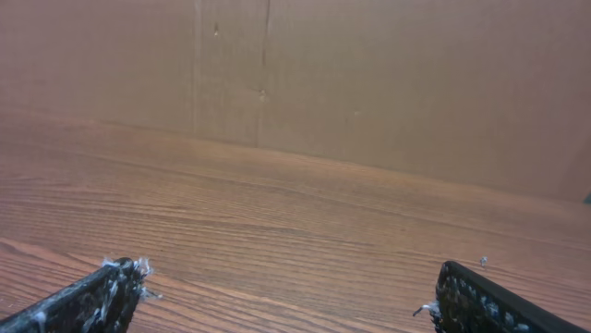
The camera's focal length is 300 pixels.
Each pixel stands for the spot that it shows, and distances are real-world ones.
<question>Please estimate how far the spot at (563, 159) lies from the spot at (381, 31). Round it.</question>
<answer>About 42 centimetres.</answer>
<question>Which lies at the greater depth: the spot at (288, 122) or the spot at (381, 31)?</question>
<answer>The spot at (288, 122).</answer>
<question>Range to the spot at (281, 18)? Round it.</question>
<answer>About 54 centimetres.</answer>
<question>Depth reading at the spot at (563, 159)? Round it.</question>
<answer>About 56 centimetres.</answer>
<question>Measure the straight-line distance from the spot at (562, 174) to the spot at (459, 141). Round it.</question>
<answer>About 21 centimetres.</answer>
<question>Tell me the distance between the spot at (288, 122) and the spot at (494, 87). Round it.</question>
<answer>About 38 centimetres.</answer>
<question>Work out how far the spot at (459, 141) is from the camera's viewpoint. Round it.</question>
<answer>About 58 centimetres.</answer>
